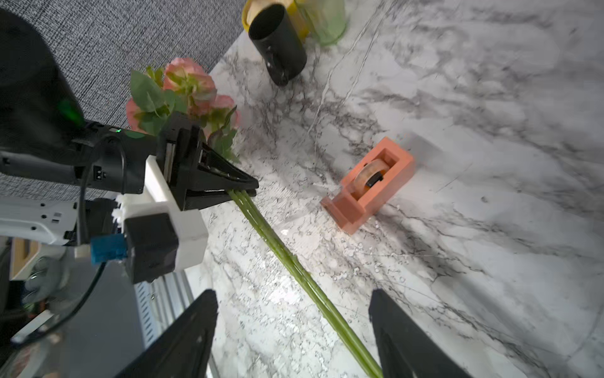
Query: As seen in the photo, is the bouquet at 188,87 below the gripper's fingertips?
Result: No.
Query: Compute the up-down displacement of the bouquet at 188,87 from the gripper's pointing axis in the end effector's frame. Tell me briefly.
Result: About 6.8 cm up.
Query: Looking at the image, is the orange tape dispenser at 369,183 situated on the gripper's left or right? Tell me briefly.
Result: The orange tape dispenser at 369,183? right.
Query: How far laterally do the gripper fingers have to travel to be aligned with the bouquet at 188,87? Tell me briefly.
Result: Should be 15.7 cm left.
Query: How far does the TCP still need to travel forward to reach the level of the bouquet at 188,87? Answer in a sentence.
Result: That'd be 26.8 cm.
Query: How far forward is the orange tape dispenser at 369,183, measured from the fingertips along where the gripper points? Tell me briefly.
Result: 16.6 cm along the approach axis.
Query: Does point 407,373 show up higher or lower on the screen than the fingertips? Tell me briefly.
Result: Point 407,373 is lower in the frame.
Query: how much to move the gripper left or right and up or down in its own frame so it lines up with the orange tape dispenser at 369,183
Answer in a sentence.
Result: Move the gripper 8.8 cm right and 2.5 cm down.
